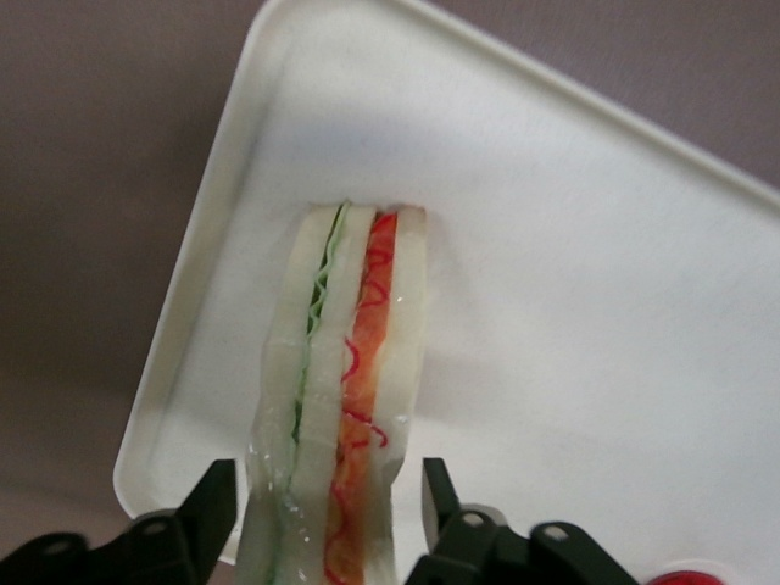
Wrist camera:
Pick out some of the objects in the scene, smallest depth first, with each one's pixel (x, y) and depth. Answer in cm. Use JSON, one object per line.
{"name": "wrapped sandwich", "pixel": [341, 363], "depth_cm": 14.9}
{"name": "white tray", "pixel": [603, 350], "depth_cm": 20.5}

